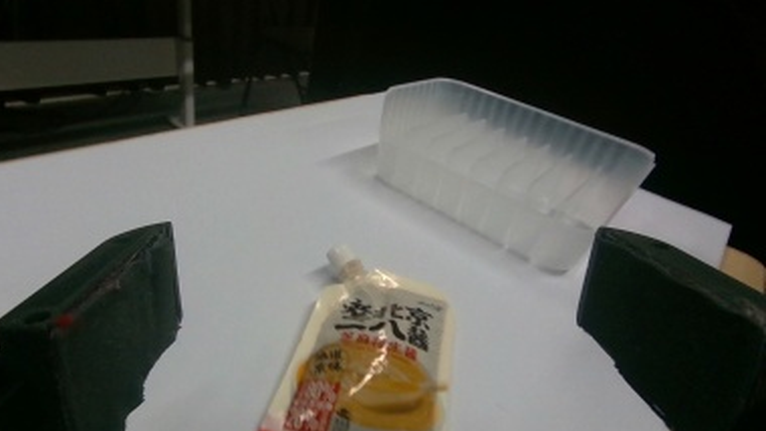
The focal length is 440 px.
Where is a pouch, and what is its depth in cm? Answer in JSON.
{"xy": [369, 379], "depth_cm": 23.6}
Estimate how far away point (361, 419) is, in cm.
21.8
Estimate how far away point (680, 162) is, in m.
0.818
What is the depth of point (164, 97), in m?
2.260
